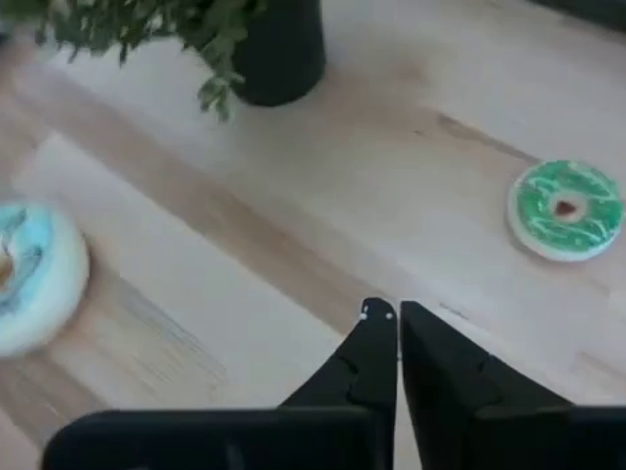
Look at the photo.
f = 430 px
Prompt: Width of the small green-iced donut at (565, 205) greater than 90 mm?
A: No
B: Yes
Response: A

